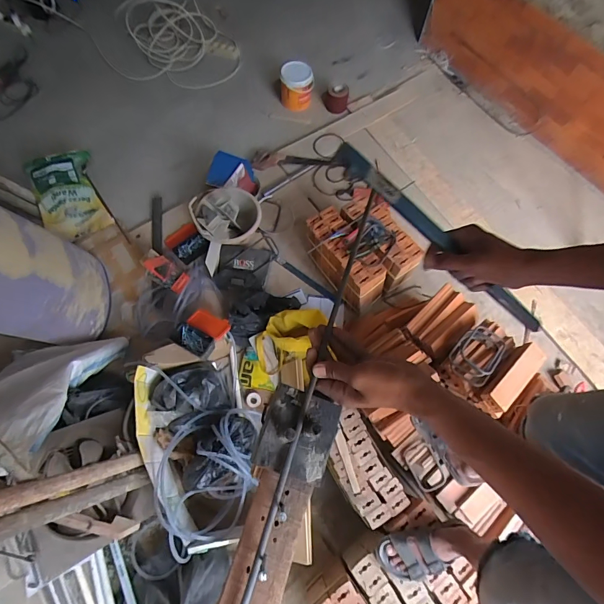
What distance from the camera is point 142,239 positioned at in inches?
63.01

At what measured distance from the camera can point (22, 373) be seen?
1244 millimetres

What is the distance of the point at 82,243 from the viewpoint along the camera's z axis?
5.063 ft

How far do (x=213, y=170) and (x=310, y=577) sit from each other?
1517mm

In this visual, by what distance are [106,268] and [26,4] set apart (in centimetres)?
155.8

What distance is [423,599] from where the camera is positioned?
3.164ft

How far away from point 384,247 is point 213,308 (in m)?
0.724

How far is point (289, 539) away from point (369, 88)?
205.0 centimetres

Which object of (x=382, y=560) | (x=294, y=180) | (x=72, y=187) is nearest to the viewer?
(x=382, y=560)

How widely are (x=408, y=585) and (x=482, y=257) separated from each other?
37.34 inches

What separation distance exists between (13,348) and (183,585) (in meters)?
1.014

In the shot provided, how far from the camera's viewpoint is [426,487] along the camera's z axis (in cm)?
110.7

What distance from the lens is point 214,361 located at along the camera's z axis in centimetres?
137.9

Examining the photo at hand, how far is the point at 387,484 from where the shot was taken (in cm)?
106.9

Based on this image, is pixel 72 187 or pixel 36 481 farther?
pixel 72 187

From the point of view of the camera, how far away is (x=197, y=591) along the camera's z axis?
100.3 cm

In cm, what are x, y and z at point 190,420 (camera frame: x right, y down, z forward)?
(-34.7, 36.6, 116.1)

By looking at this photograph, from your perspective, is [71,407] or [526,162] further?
[526,162]

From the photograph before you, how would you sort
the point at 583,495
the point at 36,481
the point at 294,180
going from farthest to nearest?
the point at 294,180, the point at 36,481, the point at 583,495

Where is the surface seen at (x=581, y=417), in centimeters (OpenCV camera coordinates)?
(47.4, 19.5, 63.3)

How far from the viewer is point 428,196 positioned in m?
1.718

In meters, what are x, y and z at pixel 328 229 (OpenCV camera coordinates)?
(0.097, -0.267, 1.373)
